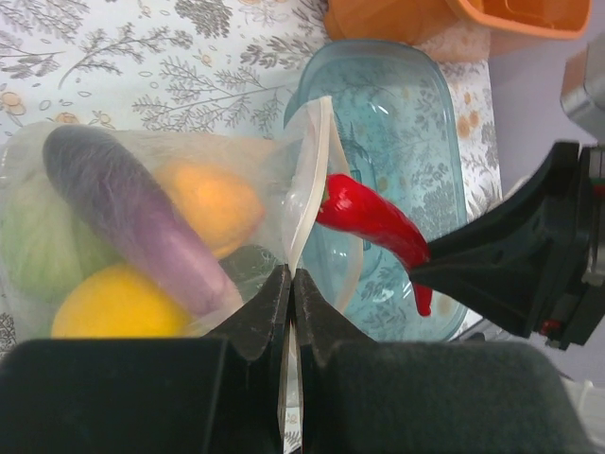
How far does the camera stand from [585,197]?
157 mm

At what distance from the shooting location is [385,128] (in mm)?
516

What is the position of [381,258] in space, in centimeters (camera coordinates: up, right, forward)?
(-3.9, 11.9, 51.3)

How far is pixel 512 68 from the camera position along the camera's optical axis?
2.278ft

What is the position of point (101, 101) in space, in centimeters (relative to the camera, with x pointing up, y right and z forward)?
(10.9, -16.4, 31.1)

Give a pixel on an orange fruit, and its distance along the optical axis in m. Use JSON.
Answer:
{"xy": [210, 200], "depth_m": 0.250}

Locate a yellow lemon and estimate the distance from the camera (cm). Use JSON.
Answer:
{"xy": [113, 305], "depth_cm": 21.9}

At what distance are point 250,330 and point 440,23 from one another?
399mm

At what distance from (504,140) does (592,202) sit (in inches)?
26.33

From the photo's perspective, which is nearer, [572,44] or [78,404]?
[78,404]

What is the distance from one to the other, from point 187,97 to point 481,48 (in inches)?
15.88

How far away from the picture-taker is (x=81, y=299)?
0.225m

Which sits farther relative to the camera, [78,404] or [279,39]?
[279,39]

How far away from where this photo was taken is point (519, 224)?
20.1cm

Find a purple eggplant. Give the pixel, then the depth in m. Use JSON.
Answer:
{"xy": [123, 222], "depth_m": 0.228}

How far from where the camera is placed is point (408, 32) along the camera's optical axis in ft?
1.301

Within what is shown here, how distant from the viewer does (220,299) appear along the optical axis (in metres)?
0.217

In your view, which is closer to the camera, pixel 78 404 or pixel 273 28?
pixel 78 404

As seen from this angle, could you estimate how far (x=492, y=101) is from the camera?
693 mm

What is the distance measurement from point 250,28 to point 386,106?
0.718 feet
